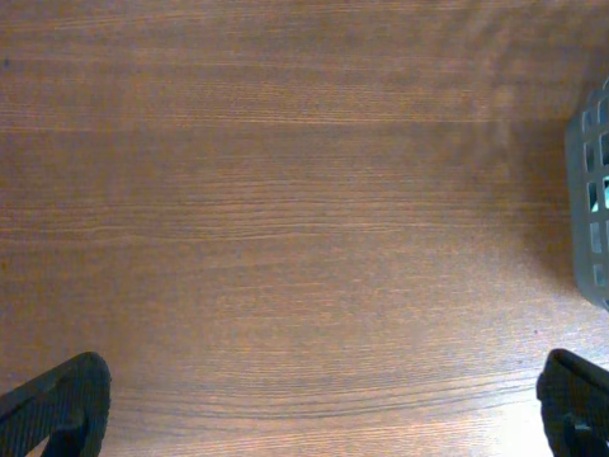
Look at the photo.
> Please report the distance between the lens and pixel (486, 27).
40.3 centimetres
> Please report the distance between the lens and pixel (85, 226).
38.5 centimetres
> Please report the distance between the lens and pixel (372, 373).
36.9 centimetres
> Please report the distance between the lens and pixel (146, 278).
37.9 centimetres
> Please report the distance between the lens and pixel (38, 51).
40.2 centimetres
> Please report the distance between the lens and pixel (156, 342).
37.3 centimetres
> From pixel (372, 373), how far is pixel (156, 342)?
19.4 centimetres
